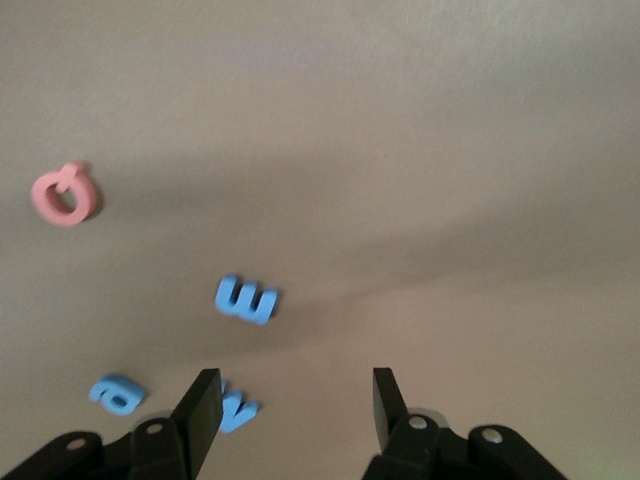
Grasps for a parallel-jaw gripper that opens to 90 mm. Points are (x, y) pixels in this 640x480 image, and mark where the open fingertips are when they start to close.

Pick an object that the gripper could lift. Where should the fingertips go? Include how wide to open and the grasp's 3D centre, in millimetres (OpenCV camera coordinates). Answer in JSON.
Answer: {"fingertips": [[237, 325], [256, 266]], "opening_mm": 46, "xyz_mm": [-49, 36, 251]}

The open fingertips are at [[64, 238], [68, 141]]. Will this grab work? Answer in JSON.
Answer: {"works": true}

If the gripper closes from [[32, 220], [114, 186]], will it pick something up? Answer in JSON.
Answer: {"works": true}

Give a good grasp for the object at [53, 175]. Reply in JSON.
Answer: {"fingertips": [[42, 152], [92, 236]]}

